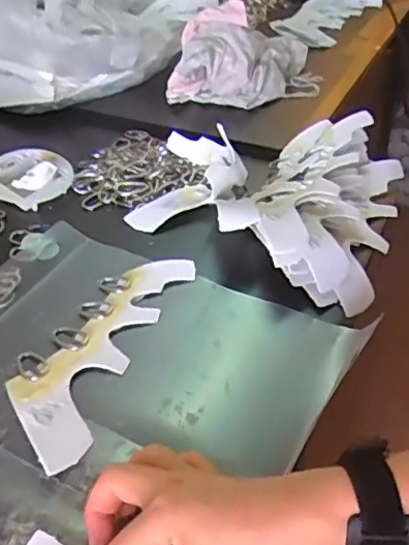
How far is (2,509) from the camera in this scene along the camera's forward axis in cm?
36.9

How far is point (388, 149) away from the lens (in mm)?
1956

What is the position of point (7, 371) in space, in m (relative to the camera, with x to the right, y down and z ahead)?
(-0.148, 0.075, 0.454)

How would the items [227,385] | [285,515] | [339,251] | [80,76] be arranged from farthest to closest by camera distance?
[80,76] > [339,251] > [227,385] > [285,515]

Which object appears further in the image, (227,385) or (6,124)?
(6,124)

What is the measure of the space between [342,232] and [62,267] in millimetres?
256

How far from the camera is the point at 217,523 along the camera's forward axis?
11.63 inches

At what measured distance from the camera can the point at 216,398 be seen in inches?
16.77

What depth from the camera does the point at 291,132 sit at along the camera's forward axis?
79.4cm

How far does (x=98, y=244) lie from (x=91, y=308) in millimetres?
86

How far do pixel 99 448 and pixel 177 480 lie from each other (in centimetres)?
8.5

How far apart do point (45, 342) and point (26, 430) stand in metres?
0.083

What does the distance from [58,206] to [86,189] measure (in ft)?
0.134

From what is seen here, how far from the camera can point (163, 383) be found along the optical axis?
43.9cm

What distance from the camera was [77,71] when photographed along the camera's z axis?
73.5 centimetres

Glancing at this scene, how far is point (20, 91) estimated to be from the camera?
75.8cm

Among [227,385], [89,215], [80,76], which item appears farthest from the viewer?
[80,76]

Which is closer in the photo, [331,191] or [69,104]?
[331,191]

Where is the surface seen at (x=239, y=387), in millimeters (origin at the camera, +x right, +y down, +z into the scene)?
(25, 83, 433)

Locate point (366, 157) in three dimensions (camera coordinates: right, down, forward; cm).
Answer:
(17.1, -12.1, 62.6)

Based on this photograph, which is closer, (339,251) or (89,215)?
(339,251)

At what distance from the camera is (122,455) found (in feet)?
1.303

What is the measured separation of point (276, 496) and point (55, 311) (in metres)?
0.266
